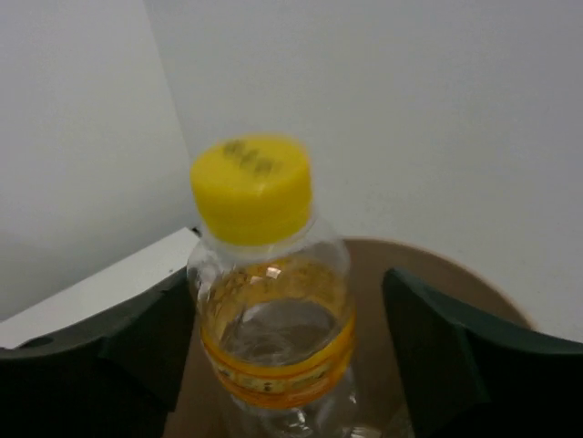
**Question:** In 3D, how far are the fingertips from the yellow-capped bottle seen at <251, 307> (mm)? Tell me briefly.
**Answer:** My estimate: 34 mm.

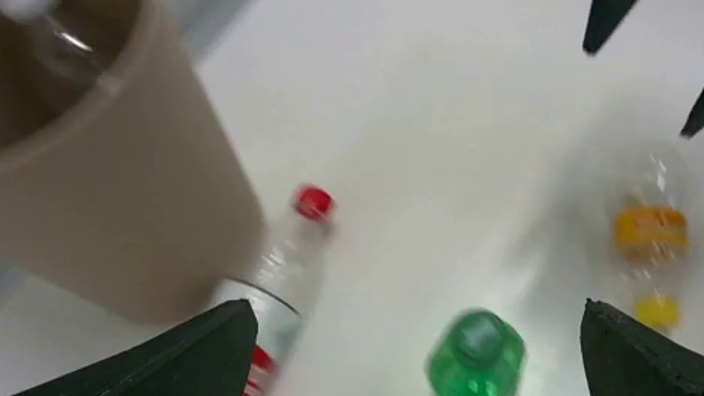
**Question:** In 3D, how far are the fingertips from the green bottle seen at <473, 366> (mm)? Tell me briefly.
**Answer:** My estimate: 174 mm.

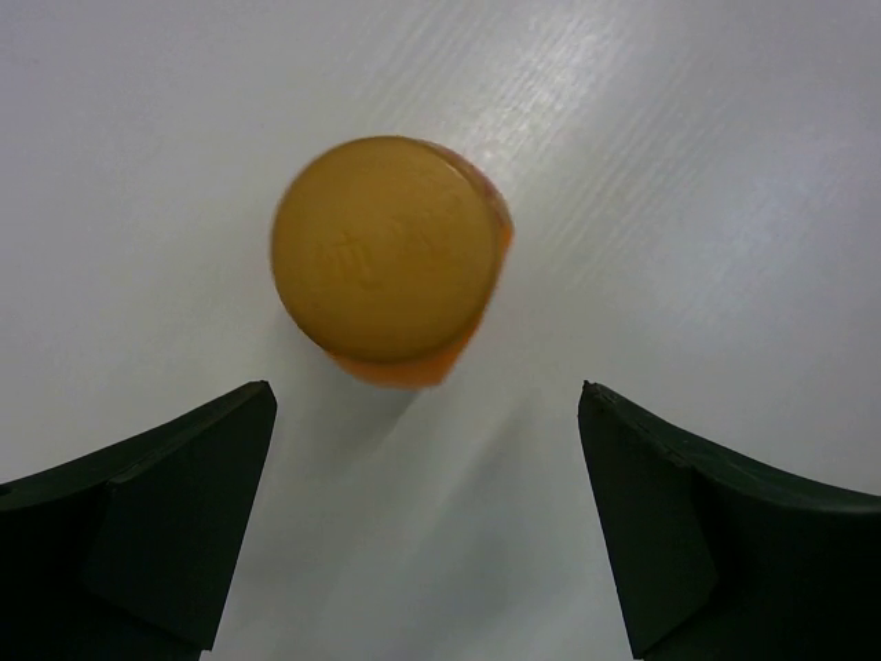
**Question:** In 3D, how far are the fingertips from the orange bottle seen at <393, 233> (mm)? Tell me briefly.
**Answer:** My estimate: 73 mm.

